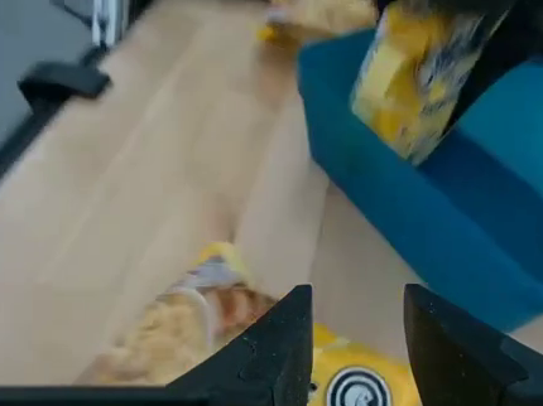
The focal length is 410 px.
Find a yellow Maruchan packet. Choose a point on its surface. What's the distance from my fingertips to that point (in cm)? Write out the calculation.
Where the fingertips would meet: pixel (364, 298), depth ≈ 10.9 cm
Yellow Maruchan packet: pixel (418, 68), depth ≈ 18.7 cm
Forward = object depth - fingertip depth = 18.7 - 10.9 = 7.8 cm
Right of the fingertips ≈ 3.3 cm
Down from the fingertips ≈ -9.2 cm
Straight-line distance = sqrt(forward^2 + right^2 + down^2) = sqrt(7.8^2 + 3.3^2 + (-9.2)^2) = 12.5 cm
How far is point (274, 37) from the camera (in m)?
0.33
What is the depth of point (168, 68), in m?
0.32
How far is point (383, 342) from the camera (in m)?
0.20
